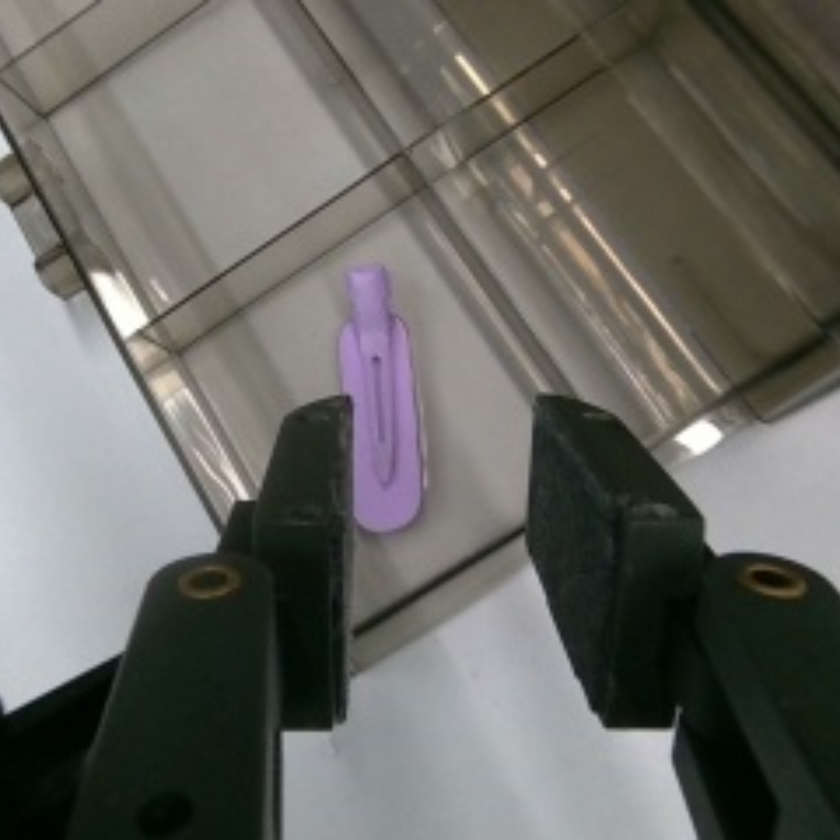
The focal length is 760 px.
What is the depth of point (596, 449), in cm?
8.6
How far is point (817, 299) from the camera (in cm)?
14.9
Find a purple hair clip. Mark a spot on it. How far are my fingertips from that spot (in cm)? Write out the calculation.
Where the fingertips would meet: at (443, 478), depth ≈ 11.2 cm
Purple hair clip: at (383, 421), depth ≈ 15.4 cm
Forward = object depth − fingertip depth = 15.4 − 11.2 = 4.2 cm
Right of the fingertips ≈ -0.9 cm
Down from the fingertips ≈ -0.8 cm
Total distance = √(forward² + right² + down²) = √(4.2² + (-0.9)² + (-0.8)²) = 4.4 cm
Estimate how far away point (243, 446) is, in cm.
16.2
